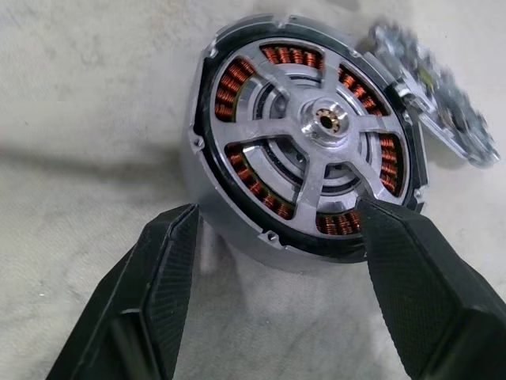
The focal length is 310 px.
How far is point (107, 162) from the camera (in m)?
0.106
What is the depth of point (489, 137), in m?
0.161
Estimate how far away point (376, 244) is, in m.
0.087
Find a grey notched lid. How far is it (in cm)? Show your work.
Pixel: (425, 86)
Edge pixels: (378, 24), (489, 165)
Size in pixels = sqrt((489 - 378)^2 + (165 - 24)^2) = 179 px
Actual size ≈ 9.2 cm
Depth = focal length * actual size / size in pixels = 310 * 9.2 / 179 = 15.9 cm
